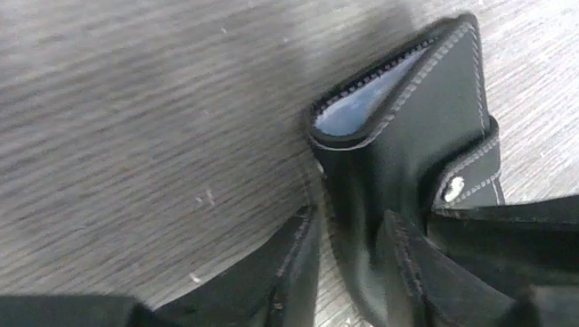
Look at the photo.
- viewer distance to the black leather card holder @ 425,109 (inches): 5.5
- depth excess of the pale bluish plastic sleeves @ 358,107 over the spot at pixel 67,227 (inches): 0.9
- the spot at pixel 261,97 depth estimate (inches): 5.2
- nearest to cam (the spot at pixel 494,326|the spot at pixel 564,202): spot at pixel 494,326
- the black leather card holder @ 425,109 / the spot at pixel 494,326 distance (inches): 4.2
